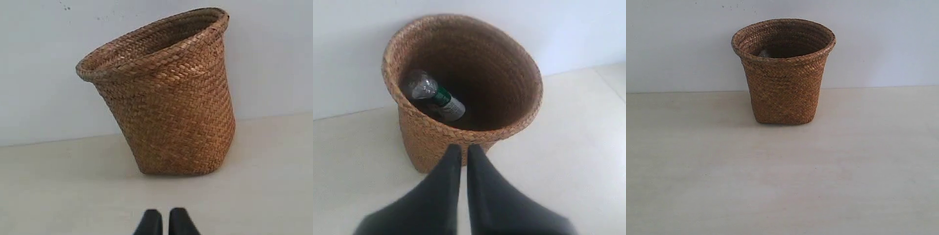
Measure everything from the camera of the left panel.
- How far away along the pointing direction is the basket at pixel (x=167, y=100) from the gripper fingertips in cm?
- Approximately 37.8 cm.
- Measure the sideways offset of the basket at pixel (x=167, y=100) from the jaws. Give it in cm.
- Right: 0.7 cm.
